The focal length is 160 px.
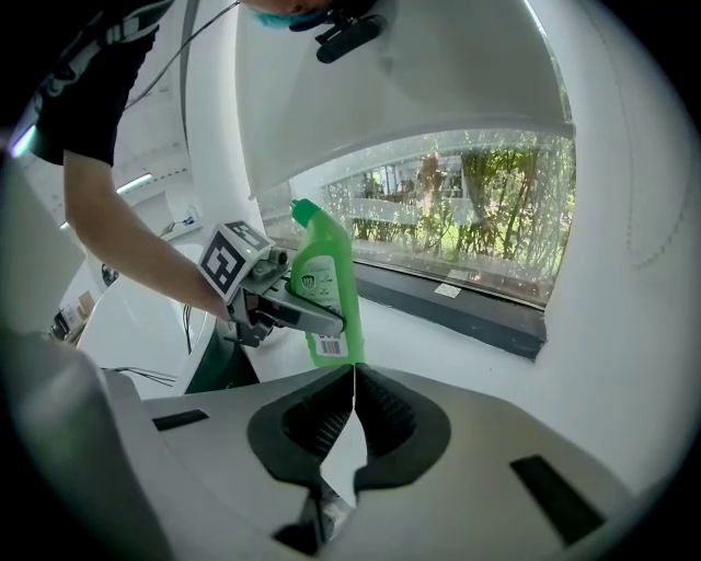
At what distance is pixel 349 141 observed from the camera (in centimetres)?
17.7

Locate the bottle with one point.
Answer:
(325,278)

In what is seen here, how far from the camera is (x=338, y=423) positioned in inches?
3.24

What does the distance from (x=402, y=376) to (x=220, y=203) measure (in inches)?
29.06

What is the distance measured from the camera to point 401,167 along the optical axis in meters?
0.27

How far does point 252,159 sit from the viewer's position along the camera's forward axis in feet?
1.12

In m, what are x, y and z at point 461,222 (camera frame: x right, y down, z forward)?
(0.193, -0.100, 0.252)

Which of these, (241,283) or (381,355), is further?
(381,355)

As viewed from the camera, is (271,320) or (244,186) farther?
(244,186)

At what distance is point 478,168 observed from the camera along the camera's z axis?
0.630 ft

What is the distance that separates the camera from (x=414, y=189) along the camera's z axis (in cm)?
27.6

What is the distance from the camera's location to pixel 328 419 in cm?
7.3

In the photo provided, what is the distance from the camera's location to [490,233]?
226 millimetres

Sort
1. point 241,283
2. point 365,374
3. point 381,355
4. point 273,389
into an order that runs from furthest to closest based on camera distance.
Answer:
point 381,355 → point 241,283 → point 365,374 → point 273,389

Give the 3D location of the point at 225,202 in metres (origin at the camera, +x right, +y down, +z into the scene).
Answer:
(-0.473, -0.291, 0.497)

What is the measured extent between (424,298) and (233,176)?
731 mm

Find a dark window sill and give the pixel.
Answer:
(461,302)

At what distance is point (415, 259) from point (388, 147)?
0.23 m

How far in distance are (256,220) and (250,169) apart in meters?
0.24
